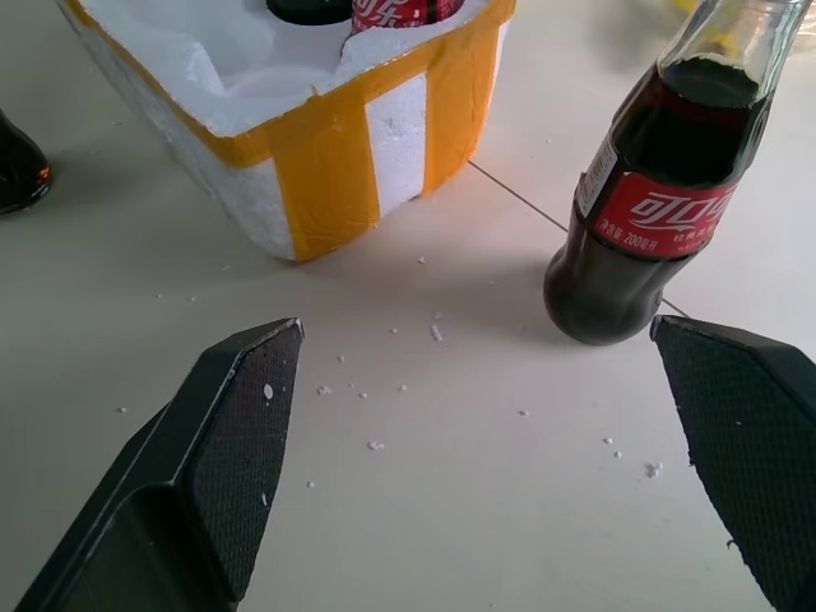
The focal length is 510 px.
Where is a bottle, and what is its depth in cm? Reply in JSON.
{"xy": [655, 190], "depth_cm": 17.0}
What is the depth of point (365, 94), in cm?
20.8
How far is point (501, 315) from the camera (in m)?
0.251
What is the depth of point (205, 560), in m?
0.062
